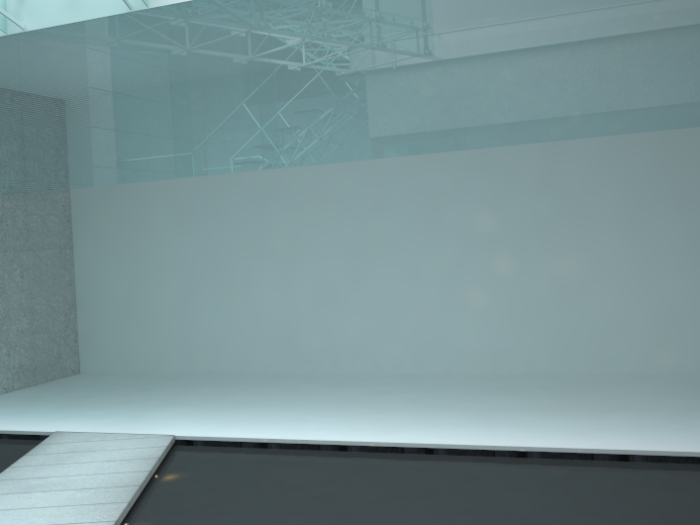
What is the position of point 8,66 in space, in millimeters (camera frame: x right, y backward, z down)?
(-2293, -5721, -1311)

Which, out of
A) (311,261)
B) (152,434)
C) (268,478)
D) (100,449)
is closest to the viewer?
(268,478)

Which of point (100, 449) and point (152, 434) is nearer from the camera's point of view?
point (100, 449)

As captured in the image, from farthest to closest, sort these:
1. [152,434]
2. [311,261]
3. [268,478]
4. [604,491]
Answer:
[311,261] → [152,434] → [268,478] → [604,491]

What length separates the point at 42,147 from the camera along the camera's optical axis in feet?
18.6

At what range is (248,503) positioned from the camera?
413 centimetres

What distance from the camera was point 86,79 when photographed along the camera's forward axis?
18.1 ft

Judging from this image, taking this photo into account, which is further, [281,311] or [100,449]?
[281,311]

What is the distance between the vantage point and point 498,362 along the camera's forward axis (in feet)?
23.1

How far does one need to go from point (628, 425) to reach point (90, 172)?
3.57 meters

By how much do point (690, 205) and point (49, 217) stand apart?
18.0 feet

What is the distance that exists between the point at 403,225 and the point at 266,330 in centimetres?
155

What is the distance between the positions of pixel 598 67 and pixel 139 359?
526 cm

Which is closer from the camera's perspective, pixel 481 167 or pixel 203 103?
pixel 203 103

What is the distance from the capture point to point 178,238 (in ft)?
26.1

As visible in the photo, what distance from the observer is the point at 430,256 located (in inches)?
282

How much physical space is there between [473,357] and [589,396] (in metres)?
1.33

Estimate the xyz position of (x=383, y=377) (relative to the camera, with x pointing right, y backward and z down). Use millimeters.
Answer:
(266, -7131, 922)

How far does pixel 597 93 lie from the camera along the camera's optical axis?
14.7 ft

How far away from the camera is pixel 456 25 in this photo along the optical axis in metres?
4.70

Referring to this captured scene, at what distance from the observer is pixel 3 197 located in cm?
747

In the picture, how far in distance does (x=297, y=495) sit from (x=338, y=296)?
3.34 meters

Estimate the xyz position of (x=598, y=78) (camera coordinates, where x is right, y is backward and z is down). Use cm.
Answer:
(126, -447, -93)
